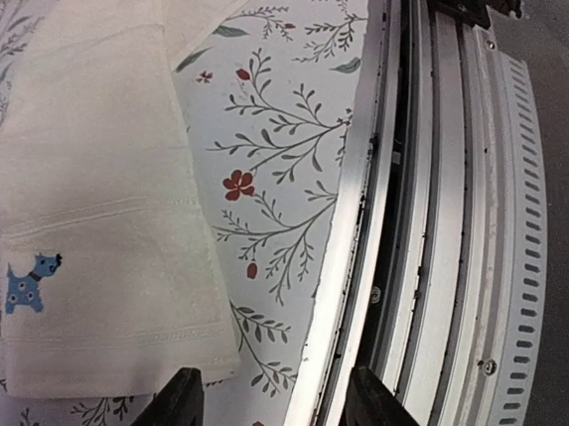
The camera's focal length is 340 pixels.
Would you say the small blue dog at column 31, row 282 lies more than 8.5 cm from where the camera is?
yes

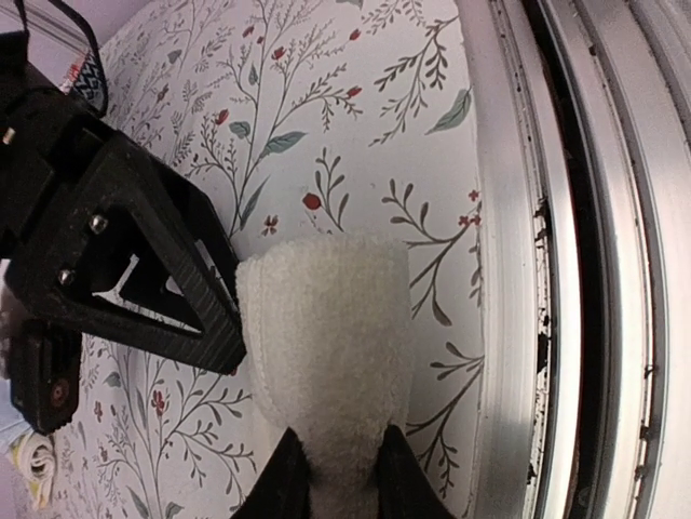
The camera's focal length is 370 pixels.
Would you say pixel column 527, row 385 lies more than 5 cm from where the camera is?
yes

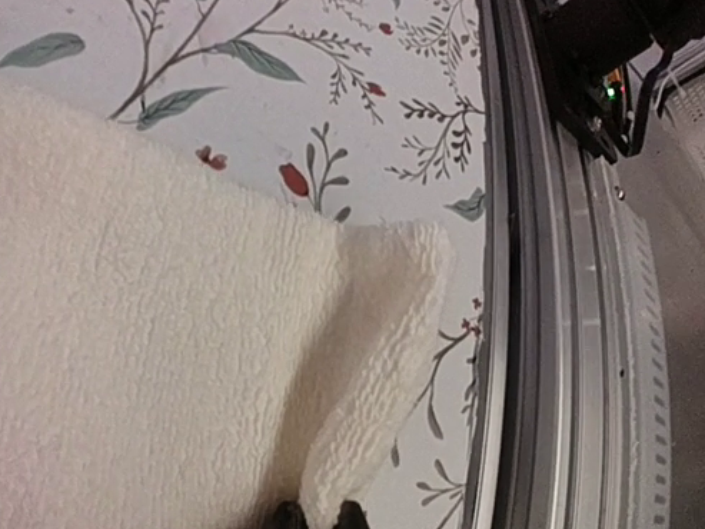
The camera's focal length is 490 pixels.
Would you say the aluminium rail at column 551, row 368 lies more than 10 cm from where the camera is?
yes

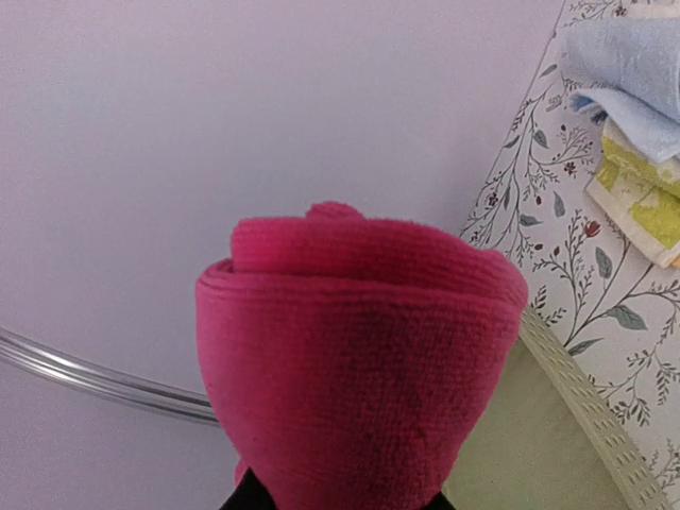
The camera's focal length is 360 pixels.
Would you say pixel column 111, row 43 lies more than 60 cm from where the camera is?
no

